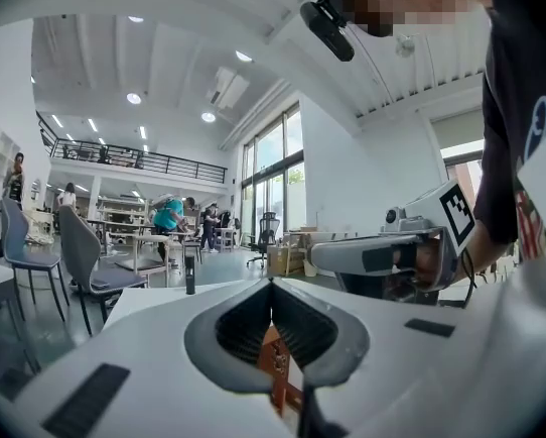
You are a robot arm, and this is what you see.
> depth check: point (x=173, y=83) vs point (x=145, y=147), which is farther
Point (x=145, y=147)
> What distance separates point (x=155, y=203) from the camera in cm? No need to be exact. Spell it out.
Two hundred thirty-two centimetres
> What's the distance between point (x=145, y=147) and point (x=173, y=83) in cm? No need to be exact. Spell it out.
Two hundred sixty-five centimetres
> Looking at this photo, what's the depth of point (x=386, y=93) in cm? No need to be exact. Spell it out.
One hundred forty-one centimetres
